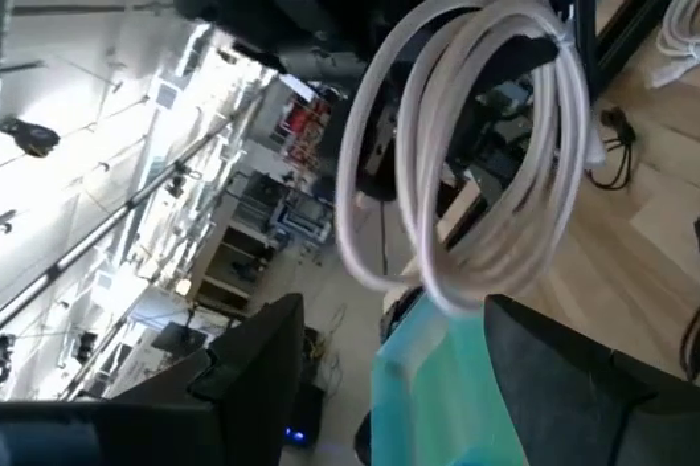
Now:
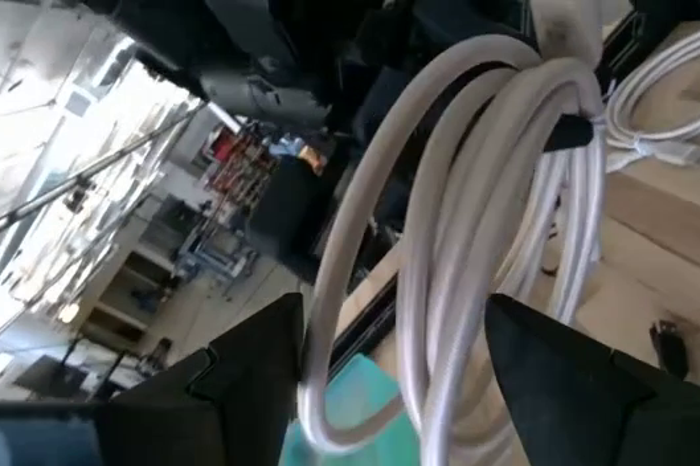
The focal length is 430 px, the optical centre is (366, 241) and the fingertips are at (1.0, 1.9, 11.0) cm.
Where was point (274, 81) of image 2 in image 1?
[327, 48]
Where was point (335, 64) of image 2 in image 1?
[368, 26]
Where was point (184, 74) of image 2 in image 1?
[266, 55]
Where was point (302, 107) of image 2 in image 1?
[350, 65]
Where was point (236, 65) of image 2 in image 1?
[303, 42]
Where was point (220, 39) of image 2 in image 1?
[288, 23]
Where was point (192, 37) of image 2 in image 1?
[270, 26]
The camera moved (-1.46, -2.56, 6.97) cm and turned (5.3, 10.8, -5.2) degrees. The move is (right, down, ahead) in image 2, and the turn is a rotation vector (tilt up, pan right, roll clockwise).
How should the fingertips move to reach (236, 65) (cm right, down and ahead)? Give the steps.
Same point in image 1: (303, 42)
Lens distortion: small
With the camera's turn undone = (303, 42) rotated by (-5.3, -10.8, 5.2) degrees = (238, 73)
Parallax in y = 73 − 65 = 8 px, too small to triangulate
Estimated depth ≈ 20.8 cm
Right of the camera = (x − centre x) × depth / focal length = (236 − 366) × 20.8 / 430 = -6.3 cm
Down from the camera = (y − centre y) × depth / focal length = (65 − 241) × 20.8 / 430 = -8.5 cm
Offset = (right, down, depth) − fingertips = (-6.3, -8.5, 20.8) − (1.0, 1.9, 11.0) = (-7.3, -10.4, 9.8) cm
Between the fingers? no
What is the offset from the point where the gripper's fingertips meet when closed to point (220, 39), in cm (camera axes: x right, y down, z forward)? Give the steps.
Same point in image 1: (288, 23)
Lens distortion: small, but the shift is too small to rely on once the turn is undone
Estimated depth ≈ 20.3 cm
Right of the camera ≈ -7.0 cm
Down from the camera ≈ -9.7 cm
Offset = (right, down, depth) − fingertips = (-7.0, -9.7, 20.3) − (1.0, 1.9, 11.0) = (-8.0, -11.6, 9.3) cm
Between the fingers? no
